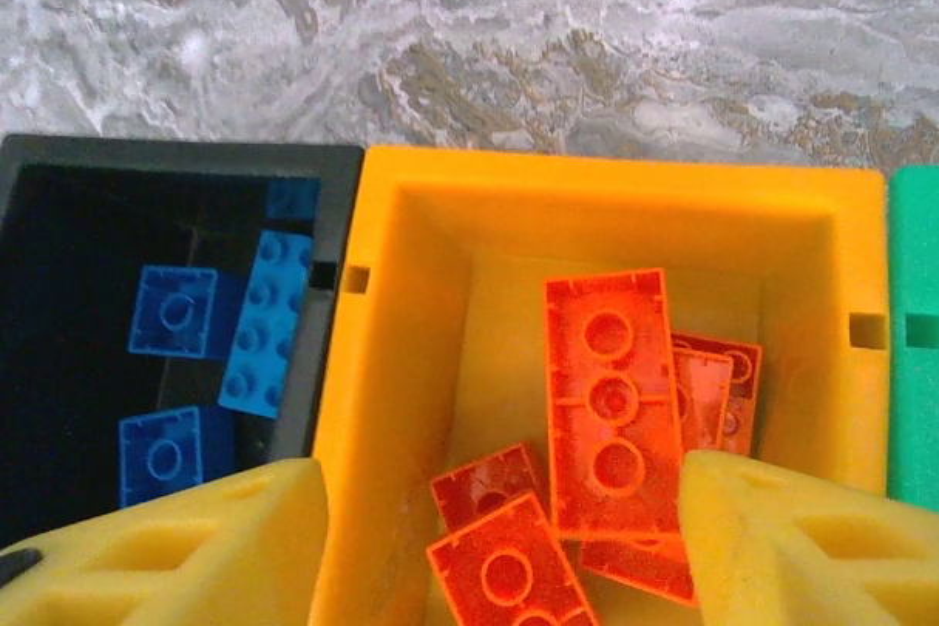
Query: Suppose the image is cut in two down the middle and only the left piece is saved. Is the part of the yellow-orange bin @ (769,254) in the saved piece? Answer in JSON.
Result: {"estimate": "no"}
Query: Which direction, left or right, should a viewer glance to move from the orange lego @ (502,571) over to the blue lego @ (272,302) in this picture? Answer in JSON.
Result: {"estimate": "left"}
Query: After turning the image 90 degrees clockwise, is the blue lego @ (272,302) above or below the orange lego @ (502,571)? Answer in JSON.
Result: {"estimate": "above"}
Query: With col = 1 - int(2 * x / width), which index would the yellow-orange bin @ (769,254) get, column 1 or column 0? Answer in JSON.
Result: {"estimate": "column 0"}
